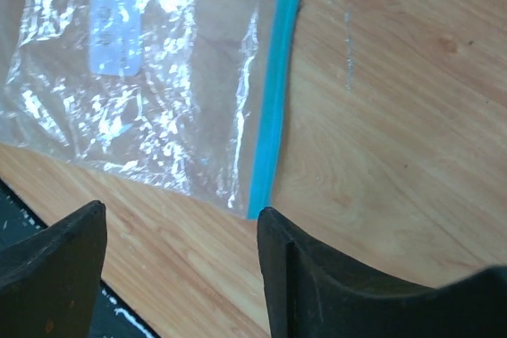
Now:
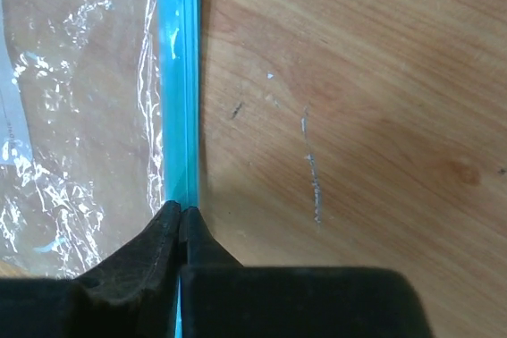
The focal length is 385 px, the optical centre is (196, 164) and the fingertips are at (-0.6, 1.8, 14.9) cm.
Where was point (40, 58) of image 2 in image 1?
out of view
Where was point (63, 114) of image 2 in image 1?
[175, 30]
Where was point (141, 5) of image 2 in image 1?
out of view
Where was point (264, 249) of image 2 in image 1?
[305, 114]
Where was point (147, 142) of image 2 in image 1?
[242, 41]
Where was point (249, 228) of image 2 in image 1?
[297, 99]
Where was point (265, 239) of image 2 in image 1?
[308, 106]
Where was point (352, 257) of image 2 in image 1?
[369, 114]
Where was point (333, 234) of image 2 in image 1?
[358, 97]
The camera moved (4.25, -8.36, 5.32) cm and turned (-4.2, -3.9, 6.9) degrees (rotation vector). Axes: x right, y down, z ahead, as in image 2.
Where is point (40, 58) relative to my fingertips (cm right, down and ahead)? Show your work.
In image 1: out of view, so can't triangulate
Estimated depth ≈ 17.6 cm
Right of the camera = (x − centre x) × depth / focal length = (40 − 196) × 17.6 / 385 = -7.1 cm
Down from the camera = (y − centre y) × depth / focal length = (58 − 164) × 17.6 / 385 = -4.8 cm
From the fingertips = (right, down, depth) − fingertips = (-7.1, -4.8, 17.6) − (-0.6, 1.8, 14.9) = (-6.5, -6.6, 2.7) cm
Would closing now pinch that exact spot? no
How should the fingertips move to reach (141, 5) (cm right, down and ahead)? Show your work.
In image 1: out of view, so can't triangulate
Estimated depth ≈ 14.2 cm
Right of the camera = (x − centre x) × depth / focal length = (141 − 196) × 14.2 / 385 = -2.0 cm
Down from the camera = (y − centre y) × depth / focal length = (5 − 164) × 14.2 / 385 = -5.9 cm
From the fingertips = (right, down, depth) − fingertips = (-2.0, -5.9, 14.2) − (-0.6, 1.8, 14.9) = (-1.4, -7.7, -0.7) cm
Would closing now pinch that exact spot? no
